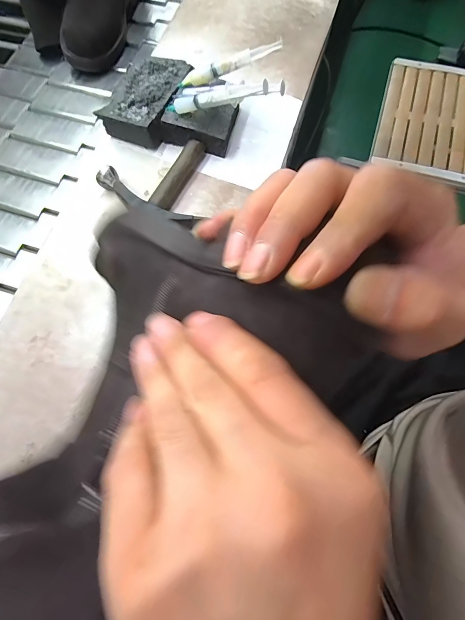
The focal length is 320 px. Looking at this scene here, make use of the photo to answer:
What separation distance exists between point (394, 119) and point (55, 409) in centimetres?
93.5

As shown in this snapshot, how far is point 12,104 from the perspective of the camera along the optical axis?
1.807ft

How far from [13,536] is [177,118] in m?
0.434

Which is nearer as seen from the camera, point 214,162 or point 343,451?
point 343,451

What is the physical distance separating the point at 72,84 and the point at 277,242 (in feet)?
2.118

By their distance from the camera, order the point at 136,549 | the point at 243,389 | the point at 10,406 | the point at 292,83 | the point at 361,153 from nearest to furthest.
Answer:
the point at 136,549 → the point at 243,389 → the point at 10,406 → the point at 292,83 → the point at 361,153

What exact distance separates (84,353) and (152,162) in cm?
26.2

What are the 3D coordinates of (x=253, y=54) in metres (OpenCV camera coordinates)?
(0.026, -0.315, 0.395)

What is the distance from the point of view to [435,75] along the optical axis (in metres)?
0.851

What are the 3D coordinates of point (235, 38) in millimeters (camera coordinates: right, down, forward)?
(5, -415, 489)

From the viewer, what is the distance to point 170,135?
425 millimetres

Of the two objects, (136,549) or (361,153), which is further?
(361,153)

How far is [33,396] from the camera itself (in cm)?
33.2

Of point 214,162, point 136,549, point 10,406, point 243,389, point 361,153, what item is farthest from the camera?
point 361,153

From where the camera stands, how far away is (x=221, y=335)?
13.2 centimetres

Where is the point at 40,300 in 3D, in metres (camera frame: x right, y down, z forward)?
(-0.219, -0.010, 0.365)

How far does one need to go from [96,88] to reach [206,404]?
25.85 inches

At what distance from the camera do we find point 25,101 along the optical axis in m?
0.551

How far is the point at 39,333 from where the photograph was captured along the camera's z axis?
13.88 inches

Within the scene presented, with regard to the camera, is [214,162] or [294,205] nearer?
[294,205]

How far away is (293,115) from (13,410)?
1.649 feet

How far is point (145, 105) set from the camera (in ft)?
1.378

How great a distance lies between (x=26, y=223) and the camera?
46.4 cm
